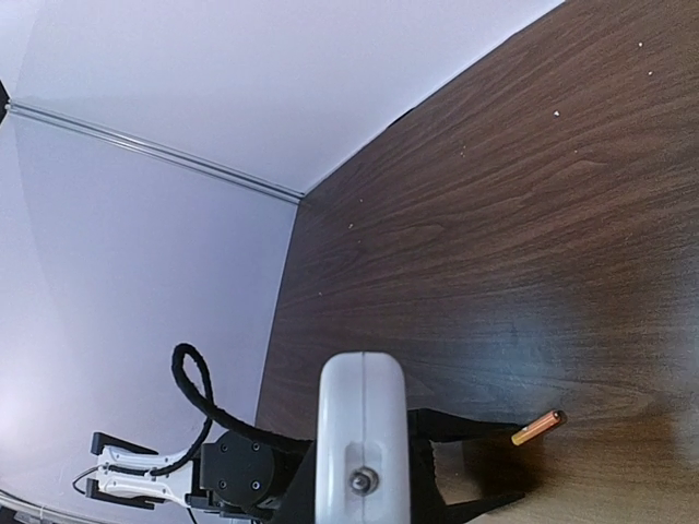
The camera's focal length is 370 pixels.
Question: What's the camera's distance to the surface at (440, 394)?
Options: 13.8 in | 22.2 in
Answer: 13.8 in

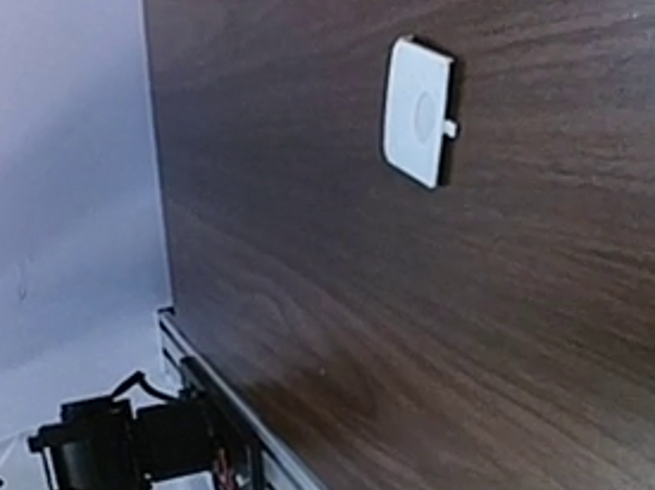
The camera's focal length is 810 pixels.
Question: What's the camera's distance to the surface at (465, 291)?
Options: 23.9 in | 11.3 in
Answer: 11.3 in

